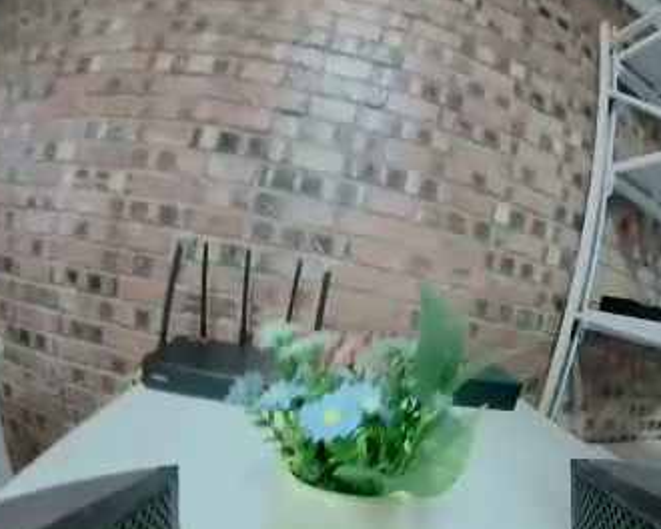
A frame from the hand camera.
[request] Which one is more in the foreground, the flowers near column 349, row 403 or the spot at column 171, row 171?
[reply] flowers near column 349, row 403
